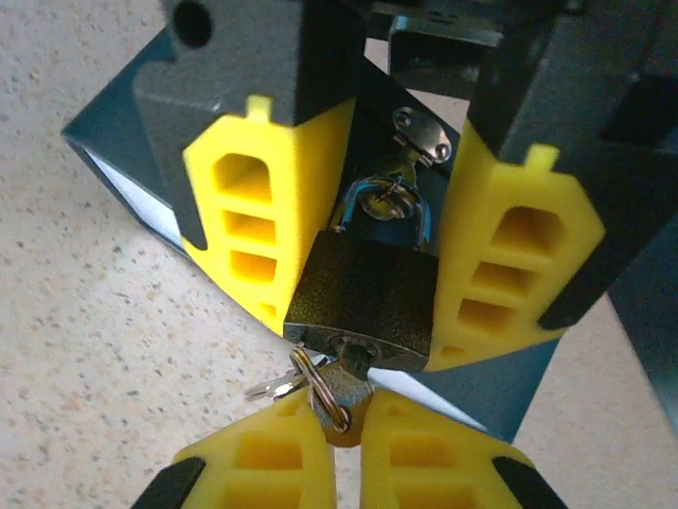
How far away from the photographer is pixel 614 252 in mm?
62

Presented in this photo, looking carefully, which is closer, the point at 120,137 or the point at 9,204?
the point at 120,137

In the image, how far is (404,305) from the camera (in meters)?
0.087

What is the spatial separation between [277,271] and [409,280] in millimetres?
27

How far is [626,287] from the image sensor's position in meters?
0.484

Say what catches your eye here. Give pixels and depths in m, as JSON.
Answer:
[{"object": "key", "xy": [345, 396], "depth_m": 0.085}, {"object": "small brass padlock", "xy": [362, 303], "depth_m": 0.087}, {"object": "dark blue box", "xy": [117, 137], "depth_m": 0.114}]

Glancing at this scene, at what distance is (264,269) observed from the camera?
0.290 feet

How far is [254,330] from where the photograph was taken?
0.238 metres

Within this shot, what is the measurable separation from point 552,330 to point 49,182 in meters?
0.235

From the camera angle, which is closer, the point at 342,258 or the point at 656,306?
the point at 342,258

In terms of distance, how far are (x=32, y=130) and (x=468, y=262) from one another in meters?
0.241

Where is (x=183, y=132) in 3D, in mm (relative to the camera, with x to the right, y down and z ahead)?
(-24, -20, 64)

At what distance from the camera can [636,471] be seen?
39.0 centimetres

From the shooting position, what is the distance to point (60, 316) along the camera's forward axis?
0.621 feet

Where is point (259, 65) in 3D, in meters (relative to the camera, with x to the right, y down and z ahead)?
(-0.011, -0.026, 0.056)

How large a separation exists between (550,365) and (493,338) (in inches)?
13.71

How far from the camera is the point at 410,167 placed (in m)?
0.124

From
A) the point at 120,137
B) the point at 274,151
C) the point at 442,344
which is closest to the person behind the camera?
the point at 274,151
